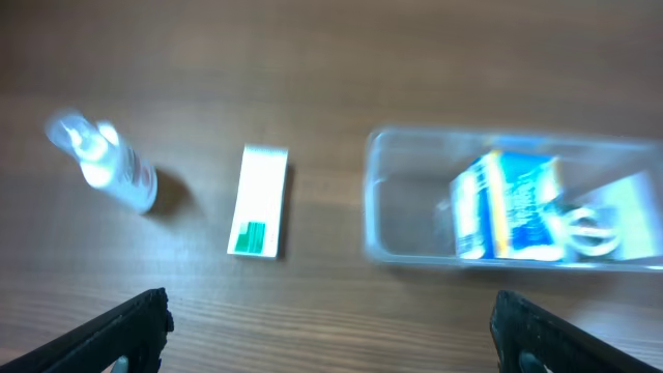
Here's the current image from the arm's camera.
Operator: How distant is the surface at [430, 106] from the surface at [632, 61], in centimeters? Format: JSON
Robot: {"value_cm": 34.3}
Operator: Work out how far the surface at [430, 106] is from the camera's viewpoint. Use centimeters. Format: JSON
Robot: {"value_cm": 46.4}
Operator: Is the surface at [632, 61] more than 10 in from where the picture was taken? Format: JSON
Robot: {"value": true}
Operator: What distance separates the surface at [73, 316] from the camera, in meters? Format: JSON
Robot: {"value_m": 0.345}
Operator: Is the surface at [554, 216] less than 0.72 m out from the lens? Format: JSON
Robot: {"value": true}
